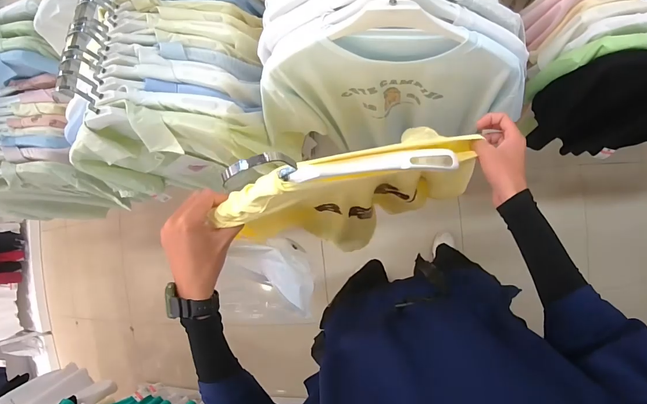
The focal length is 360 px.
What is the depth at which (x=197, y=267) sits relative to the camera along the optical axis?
0.36 m

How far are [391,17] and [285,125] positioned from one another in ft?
1.13

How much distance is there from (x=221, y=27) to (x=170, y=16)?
0.10m

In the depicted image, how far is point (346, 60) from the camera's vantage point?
0.51 meters

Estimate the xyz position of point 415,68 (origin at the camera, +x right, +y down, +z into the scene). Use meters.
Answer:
(0.141, -0.217, 0.531)

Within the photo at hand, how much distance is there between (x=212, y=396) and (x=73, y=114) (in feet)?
1.91

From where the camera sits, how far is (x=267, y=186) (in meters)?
0.33

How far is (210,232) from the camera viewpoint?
38.4 centimetres

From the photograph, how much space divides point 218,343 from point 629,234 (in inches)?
70.27

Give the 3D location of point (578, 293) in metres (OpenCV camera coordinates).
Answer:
(0.316, 0.113, 0.352)

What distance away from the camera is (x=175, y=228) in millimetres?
367

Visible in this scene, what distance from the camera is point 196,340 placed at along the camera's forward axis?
1.310 ft

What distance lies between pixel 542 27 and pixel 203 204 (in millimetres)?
665

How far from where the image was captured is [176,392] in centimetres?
126.8

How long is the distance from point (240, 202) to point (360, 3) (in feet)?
0.93

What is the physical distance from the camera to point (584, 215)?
51.89 inches

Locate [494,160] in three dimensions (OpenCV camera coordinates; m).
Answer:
(0.203, -0.052, 0.391)

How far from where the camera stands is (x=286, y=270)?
46.8cm
